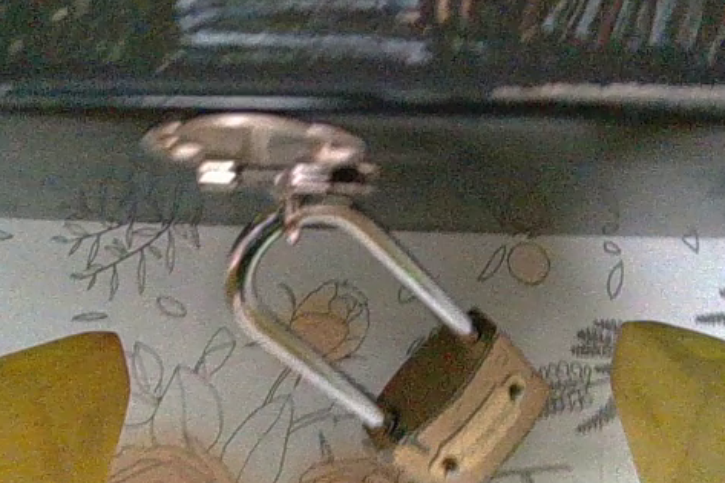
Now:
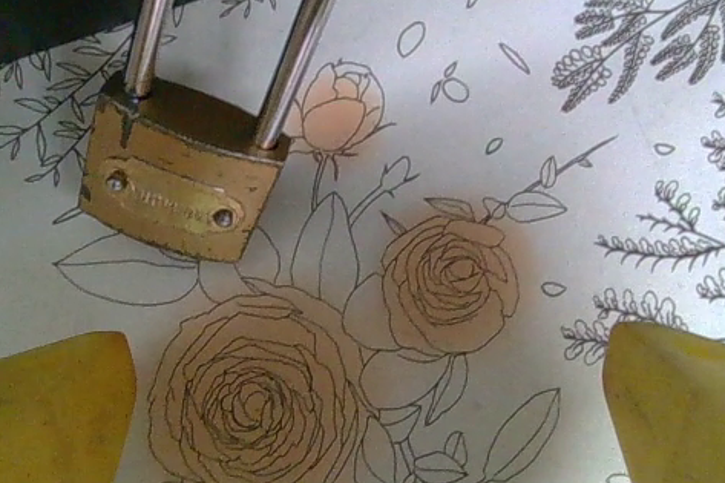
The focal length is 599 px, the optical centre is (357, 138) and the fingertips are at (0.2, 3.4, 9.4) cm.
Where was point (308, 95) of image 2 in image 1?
[306, 301]
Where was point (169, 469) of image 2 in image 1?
out of view
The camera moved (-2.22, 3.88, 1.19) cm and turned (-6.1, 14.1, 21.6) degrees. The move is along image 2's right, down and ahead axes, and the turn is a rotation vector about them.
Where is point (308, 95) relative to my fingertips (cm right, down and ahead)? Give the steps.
Same point in image 1: (306, 301)
Lens distortion: small
Corrected for the turn = (306, 301) rotated by (6.1, -14.1, -21.6) degrees = (212, 276)
Shift in y = 276 - 95 = 181 px
Pixels from centre = 276 - 138 = 138 px
Depth = (focal length * move down - pixels from centre * move ahead) / shift = (599 * 3.88 - 138 * 1.19) / 181 = (2324.12 - 164.22) / 181 = 2159.9 / 181 = 11.9 cm
Right of the camera = (x - centre x) * depth / focal length = (308 - 357) * 11.9 / 599 = -1.0 cm
Down from the camera = (y - centre y) * depth / focal length = (95 - 138) * 11.9 / 599 = -0.9 cm
From the fingertips = (right, down, depth) - fingertips = (-1.0, -0.9, 11.9) - (0.2, 3.4, 9.4) = (-1.2, -4.3, 2.5) cm
Between the fingers? no
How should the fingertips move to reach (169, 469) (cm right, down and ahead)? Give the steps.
Same point in image 1: out of view, so can't triangulate
Estimated depth: about 10.5 cm
Right of the camera = (x - centre x) * depth / focal length = (169 - 357) * 10.5 / 599 = -3.3 cm
Down from the camera = (y - centre y) * depth / focal length = (469 - 138) * 10.5 / 599 = 5.8 cm
From the fingertips = (right, down, depth) - fingertips = (-3.3, 5.8, 10.5) - (0.2, 3.4, 9.4) = (-3.5, 2.4, 1.1) cm
Between the fingers? no
